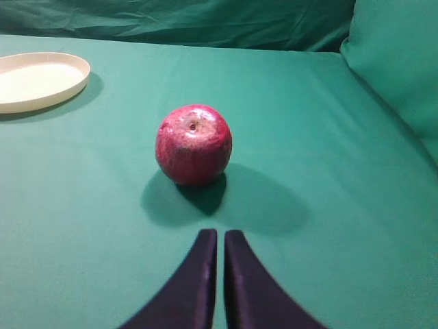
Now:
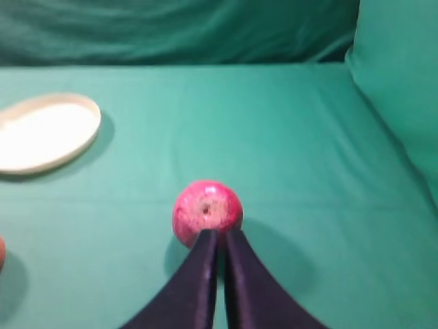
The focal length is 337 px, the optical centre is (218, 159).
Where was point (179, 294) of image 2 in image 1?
on the gripper
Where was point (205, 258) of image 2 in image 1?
on the gripper
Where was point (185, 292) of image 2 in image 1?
on the gripper
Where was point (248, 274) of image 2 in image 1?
on the gripper
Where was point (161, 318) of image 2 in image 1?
on the gripper
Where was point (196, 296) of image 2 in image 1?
on the gripper
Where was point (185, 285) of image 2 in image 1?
on the gripper
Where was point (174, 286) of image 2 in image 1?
on the gripper
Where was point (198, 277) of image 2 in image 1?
on the gripper
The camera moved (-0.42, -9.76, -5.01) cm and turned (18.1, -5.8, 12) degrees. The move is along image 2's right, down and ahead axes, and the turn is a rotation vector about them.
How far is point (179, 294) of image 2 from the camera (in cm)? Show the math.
In image 1: it moves with the camera, so can't triangulate
Depth by eye: about 7.8 cm
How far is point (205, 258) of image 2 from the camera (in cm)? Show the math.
In image 1: it moves with the camera, so can't triangulate
Depth by eye: about 9.4 cm
